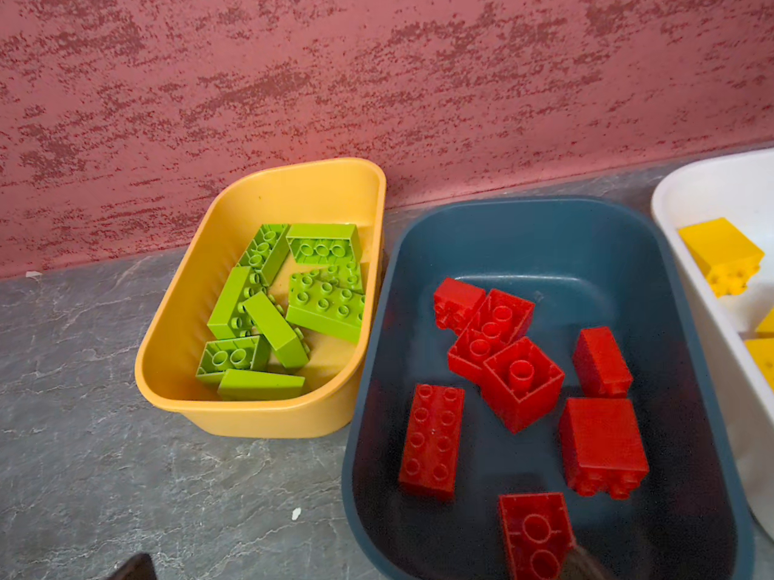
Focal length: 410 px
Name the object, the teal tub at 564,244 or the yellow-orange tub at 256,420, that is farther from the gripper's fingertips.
the teal tub
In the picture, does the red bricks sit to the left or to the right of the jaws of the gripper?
right
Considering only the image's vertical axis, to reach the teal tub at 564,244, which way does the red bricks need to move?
up
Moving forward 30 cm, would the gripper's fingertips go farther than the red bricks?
yep
